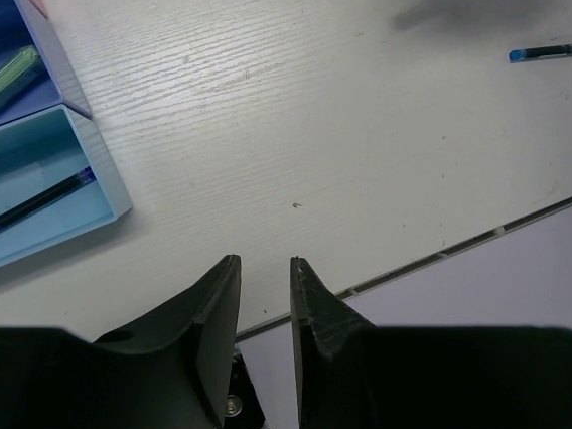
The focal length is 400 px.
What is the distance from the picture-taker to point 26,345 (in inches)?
1.29

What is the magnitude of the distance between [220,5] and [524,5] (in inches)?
11.14

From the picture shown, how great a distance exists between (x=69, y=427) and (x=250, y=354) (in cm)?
32.0

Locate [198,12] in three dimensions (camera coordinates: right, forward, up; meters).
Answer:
(-0.068, 0.307, 0.157)

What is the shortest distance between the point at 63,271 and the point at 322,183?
0.725 ft

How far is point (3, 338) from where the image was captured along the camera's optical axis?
3.3 cm

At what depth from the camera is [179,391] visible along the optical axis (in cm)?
6.5

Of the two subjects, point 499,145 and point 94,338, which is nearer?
point 94,338

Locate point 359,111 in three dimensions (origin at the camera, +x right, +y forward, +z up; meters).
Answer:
(0.063, 0.345, 0.089)

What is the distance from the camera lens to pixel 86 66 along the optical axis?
0.292 metres

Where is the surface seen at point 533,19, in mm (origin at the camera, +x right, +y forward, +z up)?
(233, 376, 184)

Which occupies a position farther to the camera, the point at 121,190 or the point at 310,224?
the point at 310,224

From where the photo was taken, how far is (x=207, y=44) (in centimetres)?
31.1

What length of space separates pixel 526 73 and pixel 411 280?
227 millimetres

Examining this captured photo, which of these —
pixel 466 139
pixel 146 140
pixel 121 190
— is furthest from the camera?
pixel 466 139

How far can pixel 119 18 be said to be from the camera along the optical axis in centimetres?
29.4

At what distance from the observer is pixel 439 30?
35.5 centimetres

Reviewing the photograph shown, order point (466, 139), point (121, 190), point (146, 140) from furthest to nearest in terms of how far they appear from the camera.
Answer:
point (466, 139) → point (146, 140) → point (121, 190)

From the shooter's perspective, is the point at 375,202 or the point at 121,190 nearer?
the point at 121,190

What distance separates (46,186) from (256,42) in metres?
0.197

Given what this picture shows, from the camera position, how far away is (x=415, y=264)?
0.374 m

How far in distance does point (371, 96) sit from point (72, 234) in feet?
0.850

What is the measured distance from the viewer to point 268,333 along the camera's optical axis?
34.4 centimetres
